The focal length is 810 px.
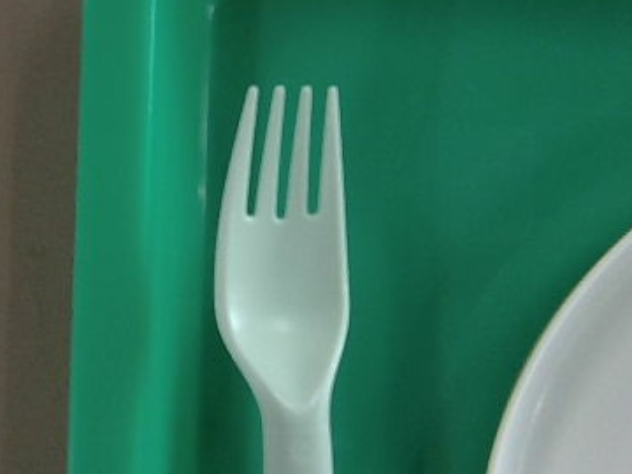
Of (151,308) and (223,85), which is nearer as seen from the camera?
(151,308)

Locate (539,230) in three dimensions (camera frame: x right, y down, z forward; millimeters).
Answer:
(52, -2, 197)

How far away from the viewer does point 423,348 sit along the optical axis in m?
0.196

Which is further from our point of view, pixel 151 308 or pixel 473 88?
pixel 473 88

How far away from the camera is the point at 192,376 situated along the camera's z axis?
187mm

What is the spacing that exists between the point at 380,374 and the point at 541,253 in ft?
0.156

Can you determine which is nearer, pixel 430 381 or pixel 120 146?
pixel 120 146

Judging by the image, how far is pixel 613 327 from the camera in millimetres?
192

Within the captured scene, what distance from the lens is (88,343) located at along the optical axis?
157 millimetres

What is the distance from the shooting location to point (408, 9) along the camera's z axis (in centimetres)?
19.1

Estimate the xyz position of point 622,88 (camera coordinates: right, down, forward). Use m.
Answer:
(0.072, -0.035, 0.198)

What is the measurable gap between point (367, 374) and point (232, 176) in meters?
0.059

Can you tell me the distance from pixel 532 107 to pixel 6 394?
14.1cm

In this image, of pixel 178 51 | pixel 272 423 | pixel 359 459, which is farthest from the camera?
pixel 359 459

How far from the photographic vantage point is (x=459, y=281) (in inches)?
7.72

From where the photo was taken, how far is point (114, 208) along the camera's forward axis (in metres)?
0.156

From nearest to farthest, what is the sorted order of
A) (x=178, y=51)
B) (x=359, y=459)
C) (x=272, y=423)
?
1. (x=272, y=423)
2. (x=178, y=51)
3. (x=359, y=459)

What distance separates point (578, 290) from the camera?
0.594 feet

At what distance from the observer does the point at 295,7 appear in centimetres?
18.8

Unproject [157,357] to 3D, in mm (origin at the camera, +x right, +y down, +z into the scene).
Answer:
(-33, 25, 167)

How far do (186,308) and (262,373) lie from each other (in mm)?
39

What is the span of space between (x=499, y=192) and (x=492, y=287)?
0.022m

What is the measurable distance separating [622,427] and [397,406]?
0.167ft
